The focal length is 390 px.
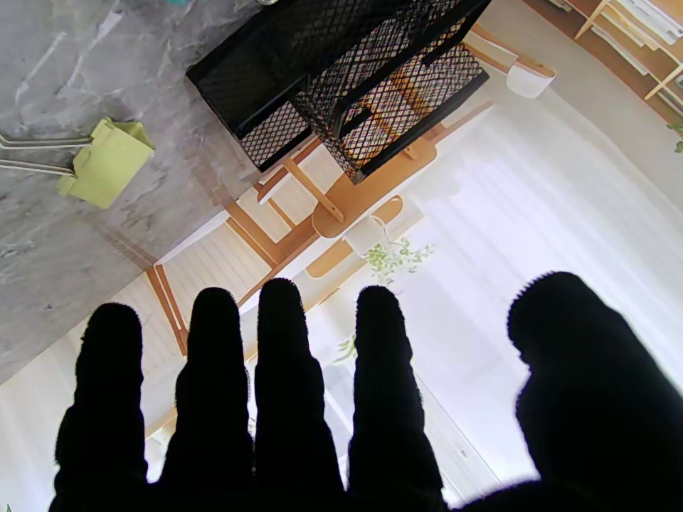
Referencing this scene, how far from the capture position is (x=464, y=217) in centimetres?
47.6

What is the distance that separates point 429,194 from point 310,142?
6.48 inches

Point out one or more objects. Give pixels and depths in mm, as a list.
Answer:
- yellow-green binder clip [99, 163]: 192 mm

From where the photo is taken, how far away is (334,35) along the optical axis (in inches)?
8.97

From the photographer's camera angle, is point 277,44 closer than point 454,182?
Yes

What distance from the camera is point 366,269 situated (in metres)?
0.475

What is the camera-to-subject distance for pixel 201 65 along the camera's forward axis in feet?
0.649

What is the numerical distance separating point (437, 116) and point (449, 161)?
0.773ft

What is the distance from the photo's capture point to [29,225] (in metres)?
0.212

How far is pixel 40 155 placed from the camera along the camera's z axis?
0.169 metres

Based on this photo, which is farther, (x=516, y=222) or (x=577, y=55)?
(x=577, y=55)

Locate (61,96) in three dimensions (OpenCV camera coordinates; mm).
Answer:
(-117, -67, 151)

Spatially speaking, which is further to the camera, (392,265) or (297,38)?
(392,265)

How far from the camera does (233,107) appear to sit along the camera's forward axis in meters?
0.220

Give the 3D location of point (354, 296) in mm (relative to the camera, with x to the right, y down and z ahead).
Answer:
(15, 50, 475)

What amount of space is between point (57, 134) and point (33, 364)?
459 mm

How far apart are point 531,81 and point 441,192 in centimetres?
18.3

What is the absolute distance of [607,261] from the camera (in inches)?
18.24
